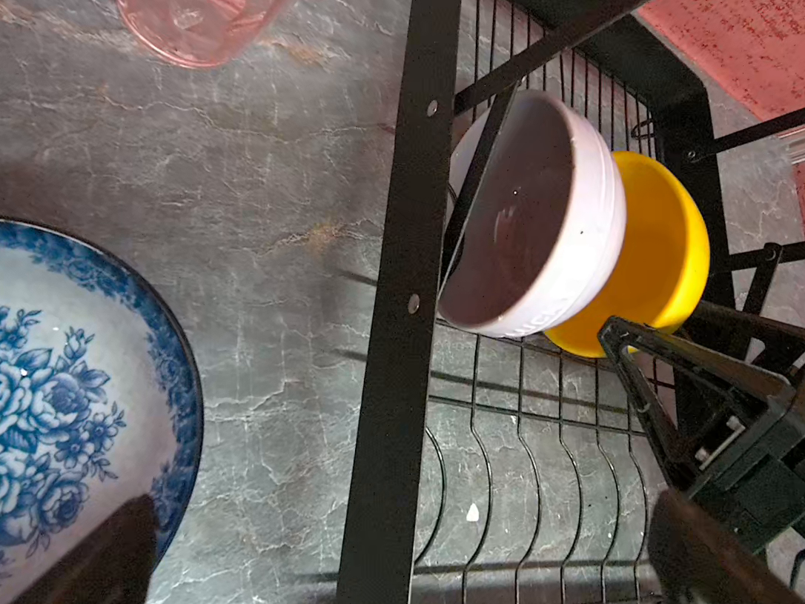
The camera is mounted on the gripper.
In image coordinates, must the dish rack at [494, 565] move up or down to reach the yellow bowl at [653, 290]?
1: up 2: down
1

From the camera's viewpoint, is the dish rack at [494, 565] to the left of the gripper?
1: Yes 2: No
2

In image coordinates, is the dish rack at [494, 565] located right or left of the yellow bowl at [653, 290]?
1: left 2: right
1

